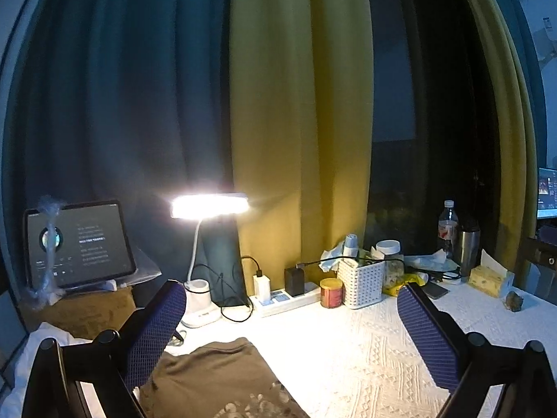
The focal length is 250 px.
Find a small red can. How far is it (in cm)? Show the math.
Location: (331, 292)
Edge pixels: (331, 277), (331, 308)
Size in the image = 308 - 277 = 31 px
True size ≈ 7.9 cm
Distance from the camera = focal length · true size / size in the image = 250 · 7.9 / 31 = 63.7 cm
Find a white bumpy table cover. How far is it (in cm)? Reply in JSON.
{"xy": [376, 355], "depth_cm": 40.4}
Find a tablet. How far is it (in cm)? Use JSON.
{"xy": [78, 244], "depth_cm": 35.2}
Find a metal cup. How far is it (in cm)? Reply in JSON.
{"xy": [469, 246], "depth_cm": 62.2}
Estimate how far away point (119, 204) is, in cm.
45.4
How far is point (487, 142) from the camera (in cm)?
83.4
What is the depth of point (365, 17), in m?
0.46
